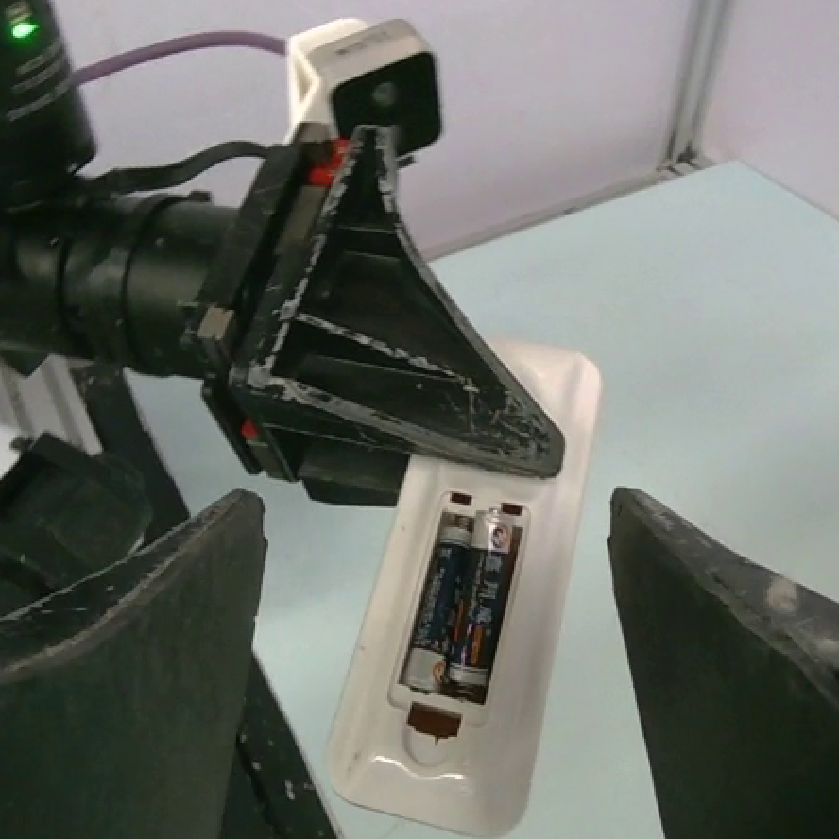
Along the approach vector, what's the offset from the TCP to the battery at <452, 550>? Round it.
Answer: 2 centimetres
